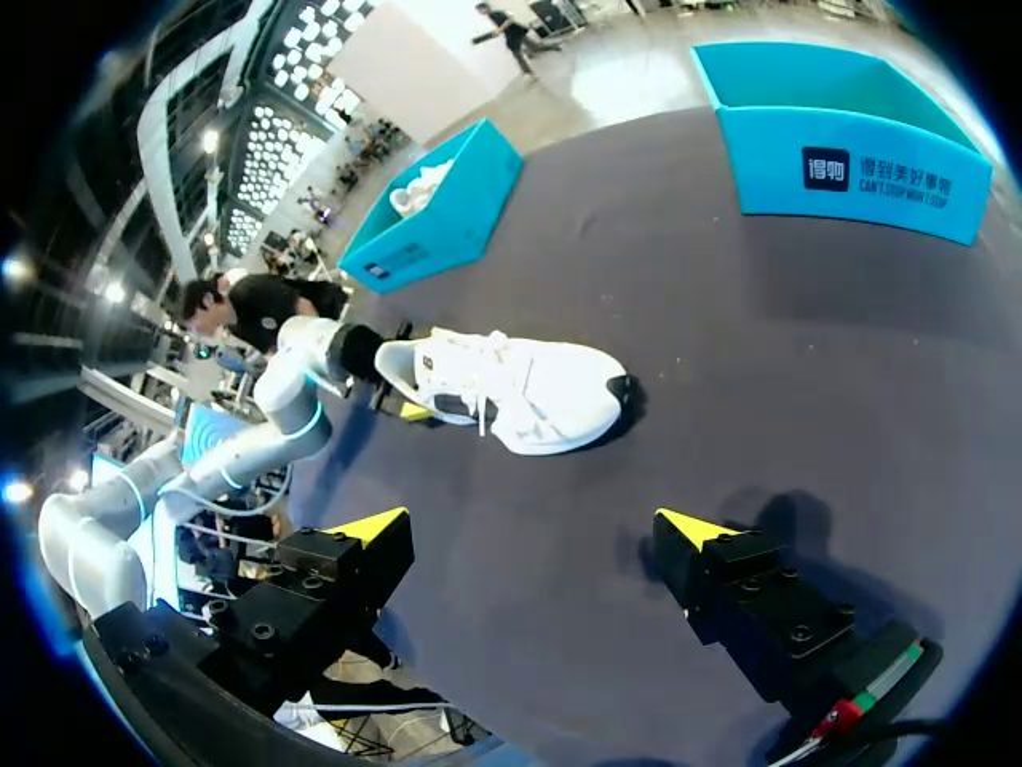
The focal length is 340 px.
Prompt: Which is farther out, the box located at [395, 251] or the shoe located at [548, 398]?
Response: the box

Prompt: open gripper how much for the shoe located at [548, 398]?
Response: about 9.8 cm

Prompt: Please estimate how far the shoe located at [548, 398] lies from the box located at [395, 251].
Response: about 47.1 cm

